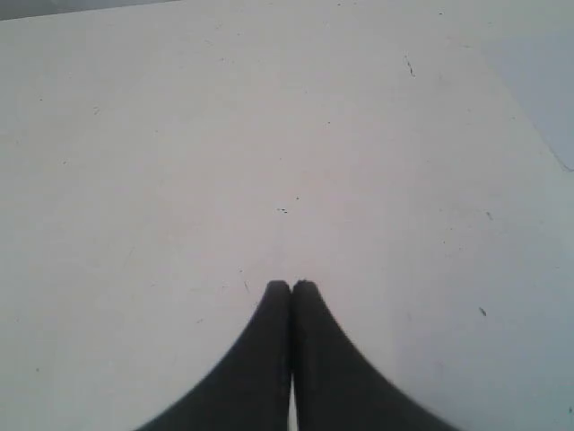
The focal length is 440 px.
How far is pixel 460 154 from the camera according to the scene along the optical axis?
353 mm

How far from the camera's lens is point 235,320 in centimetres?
27.0

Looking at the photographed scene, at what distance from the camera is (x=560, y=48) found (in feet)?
1.458

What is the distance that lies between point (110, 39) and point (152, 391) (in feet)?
1.644

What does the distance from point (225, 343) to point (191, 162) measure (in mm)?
176

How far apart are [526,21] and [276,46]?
0.915 feet

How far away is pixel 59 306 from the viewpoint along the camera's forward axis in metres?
0.295

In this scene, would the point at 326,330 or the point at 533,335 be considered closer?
the point at 326,330

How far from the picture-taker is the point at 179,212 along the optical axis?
34.2cm

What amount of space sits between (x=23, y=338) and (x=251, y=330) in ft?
0.848

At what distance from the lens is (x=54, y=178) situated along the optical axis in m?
0.391

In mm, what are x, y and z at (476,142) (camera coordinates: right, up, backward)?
(156, 43, -362)

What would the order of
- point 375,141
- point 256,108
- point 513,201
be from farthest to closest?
1. point 256,108
2. point 375,141
3. point 513,201

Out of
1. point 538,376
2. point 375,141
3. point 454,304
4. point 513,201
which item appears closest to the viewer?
point 538,376

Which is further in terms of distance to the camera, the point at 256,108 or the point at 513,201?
the point at 256,108

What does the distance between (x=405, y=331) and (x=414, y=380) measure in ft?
0.088

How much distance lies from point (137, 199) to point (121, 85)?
0.205 meters

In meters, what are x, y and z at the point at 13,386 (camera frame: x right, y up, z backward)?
(-0.160, -0.112, -0.262)

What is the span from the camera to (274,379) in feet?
0.238

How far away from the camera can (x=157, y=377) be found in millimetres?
251

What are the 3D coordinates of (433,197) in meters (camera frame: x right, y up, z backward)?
(0.108, -0.001, -0.323)

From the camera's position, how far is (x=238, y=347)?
0.268 ft

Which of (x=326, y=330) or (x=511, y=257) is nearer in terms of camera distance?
(x=326, y=330)
